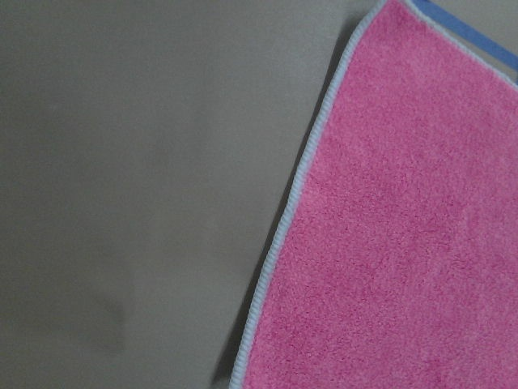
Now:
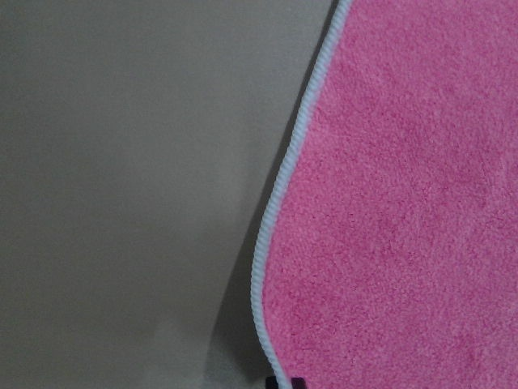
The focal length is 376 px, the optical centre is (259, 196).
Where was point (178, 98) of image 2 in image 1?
[198, 171]
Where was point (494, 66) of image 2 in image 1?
[457, 133]
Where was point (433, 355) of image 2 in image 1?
[406, 377]
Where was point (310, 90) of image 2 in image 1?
[303, 160]
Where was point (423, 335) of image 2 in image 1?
[397, 360]
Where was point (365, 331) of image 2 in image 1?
[349, 357]
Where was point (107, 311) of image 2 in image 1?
[139, 344]
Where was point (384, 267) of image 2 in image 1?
[365, 303]
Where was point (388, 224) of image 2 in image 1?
[368, 268]
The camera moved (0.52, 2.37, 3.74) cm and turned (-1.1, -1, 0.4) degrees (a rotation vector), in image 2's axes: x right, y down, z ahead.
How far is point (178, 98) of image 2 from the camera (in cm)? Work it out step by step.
Same point in image 1: (198, 171)
Lens distortion: small
Corrected for the turn = (198, 171) rotated by (1.1, 1, -0.4) degrees = (204, 164)
Parallax in y = 164 - 98 = 66 px
Pixels from centre = 164 - 196 = -32 px
Depth = (focal length * move down - pixels from centre * move ahead) / parallax = (376 * 2.37 - (-32) * 3.74) / 66 = (891.12 - (-119.68)) / 66 = 1010.8 / 66 = 15.3 cm
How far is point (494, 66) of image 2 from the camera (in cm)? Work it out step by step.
Same point in image 1: (457, 133)
Lens distortion: small
Corrected for the turn = (457, 133) rotated by (1.1, 1, -0.4) degrees = (466, 123)
Parallax in y = 123 - 66 = 57 px
Pixels from centre = 123 - 196 = -73 px
Depth = (focal length * move down - pixels from centre * move ahead) / parallax = (376 * 2.37 - (-73) * 3.74) / 57 = (891.12 - (-273.02)) / 57 = 1164.14 / 57 = 20.4 cm
